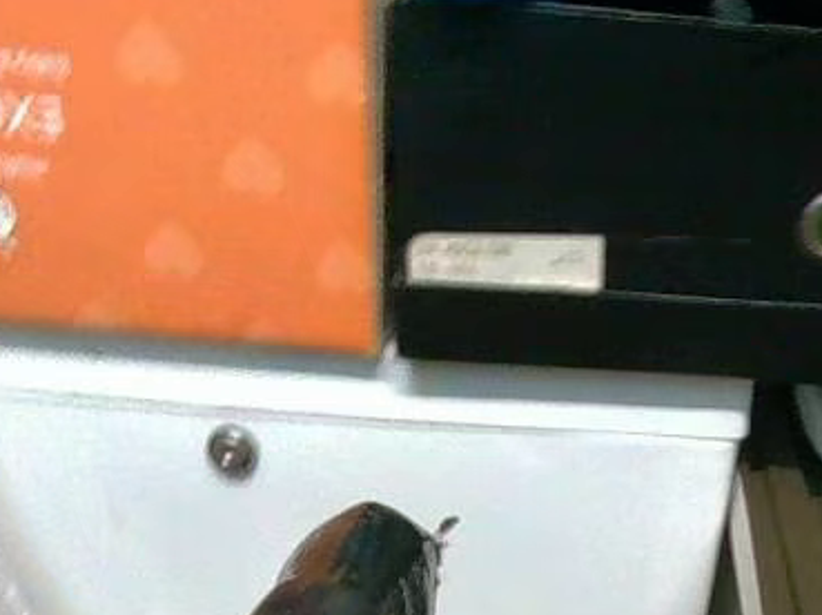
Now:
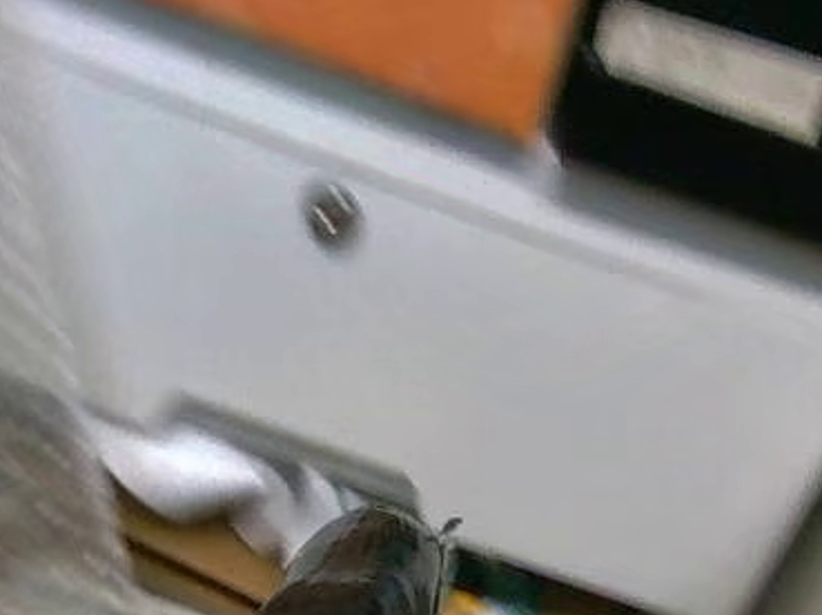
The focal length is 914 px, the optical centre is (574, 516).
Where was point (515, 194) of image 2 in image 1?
[377, 397]
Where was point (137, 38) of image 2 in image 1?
[30, 359]
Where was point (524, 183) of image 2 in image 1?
[381, 387]
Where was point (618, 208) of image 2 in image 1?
[467, 383]
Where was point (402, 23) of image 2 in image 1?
[243, 291]
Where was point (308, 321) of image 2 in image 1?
[236, 543]
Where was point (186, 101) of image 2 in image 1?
[83, 396]
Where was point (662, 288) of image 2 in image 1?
[526, 437]
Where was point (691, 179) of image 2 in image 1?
[517, 348]
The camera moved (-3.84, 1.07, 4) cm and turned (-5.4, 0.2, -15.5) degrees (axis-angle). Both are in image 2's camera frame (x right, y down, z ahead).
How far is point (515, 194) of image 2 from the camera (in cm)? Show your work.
Match in image 1: (377, 397)
Lens distortion: small
Without the rotation = (377, 397) rotated by (5.4, -0.2, 15.5) degrees = (421, 259)
Disparity in x = 421 - 515 = -94 px
Pixels from centre = 421 - 574 = -153 px
Depth = (focal length * move right - pixels from centre * move ahead) / disparity = (914 * (-3.84) - (-153) * 4) / (-94) = (-3509.76 - (-612)) / (-94) = -2897.76 / (-94) = 30.8 cm
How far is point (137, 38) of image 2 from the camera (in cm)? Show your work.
Match in image 1: (30, 359)
Lens distortion: small
Without the rotation = (30, 359) rotated by (5.4, -0.2, 15.5) degrees = (86, 123)
Disparity in y = 123 - 38 = 85 px
Pixels from centre = 123 - 516 = -393 px
Depth = (focal length * move down - pixels from centre * move ahead) / disparity = (914 * 1.07 - (-393) * 4) / 85 = (977.98 - (-1572)) / 85 = 2549.98 / 85 = 30.0 cm
